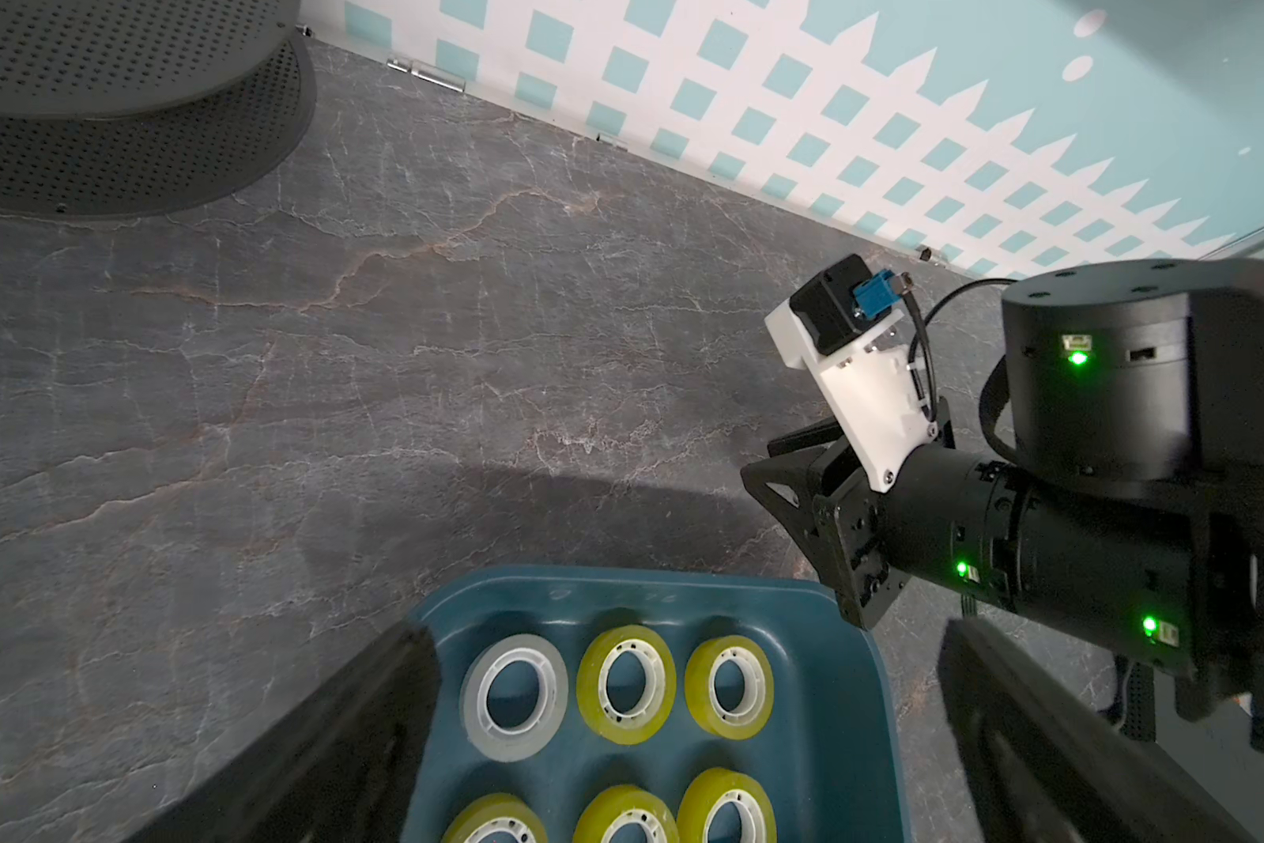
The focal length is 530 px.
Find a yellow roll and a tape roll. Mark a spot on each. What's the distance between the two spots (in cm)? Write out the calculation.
Yellow roll: at (718, 788), depth ≈ 26.8 cm
Tape roll: at (628, 726), depth ≈ 26.1 cm
Difference in the image plane ≈ 5.6 cm
Depth difference = 26.8 - 26.1 = 0.7 cm
Distance = sqrt(difference in the image plane^2 + depth difference^2) = sqrt(5.6^2 + 0.7^2) = 5.6 cm
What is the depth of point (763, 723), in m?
0.290
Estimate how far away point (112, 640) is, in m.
0.206
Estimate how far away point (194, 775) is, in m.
0.202
